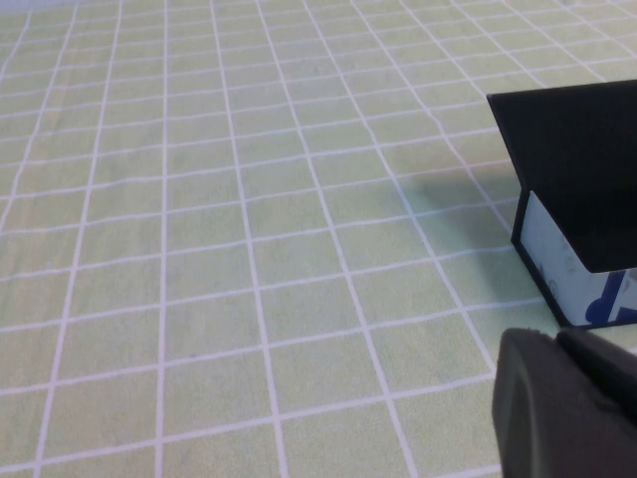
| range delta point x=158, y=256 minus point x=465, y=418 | 3.7 inches |
